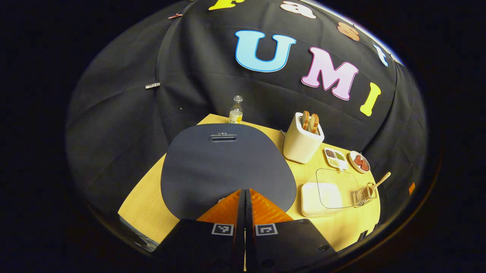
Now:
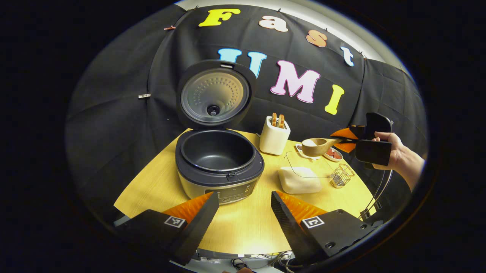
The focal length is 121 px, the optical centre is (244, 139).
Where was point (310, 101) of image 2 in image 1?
[346, 98]
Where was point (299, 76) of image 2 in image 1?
[335, 68]
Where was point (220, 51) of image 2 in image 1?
[238, 33]
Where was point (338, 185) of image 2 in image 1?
[358, 205]
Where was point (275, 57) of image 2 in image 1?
[306, 42]
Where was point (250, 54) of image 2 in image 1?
[275, 37]
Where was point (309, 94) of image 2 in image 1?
[345, 90]
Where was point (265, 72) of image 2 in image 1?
[295, 59]
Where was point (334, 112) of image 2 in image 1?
[369, 113]
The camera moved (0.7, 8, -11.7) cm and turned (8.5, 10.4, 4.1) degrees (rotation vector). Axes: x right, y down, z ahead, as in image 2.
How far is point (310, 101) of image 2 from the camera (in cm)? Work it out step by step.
In image 1: (346, 98)
Lens distortion: too large to triangulate
Estimated depth ~ 74.9 cm
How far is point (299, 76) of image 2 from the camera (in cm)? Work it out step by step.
In image 1: (335, 68)
Lens distortion: too large to triangulate
Estimated depth ~ 66.9 cm
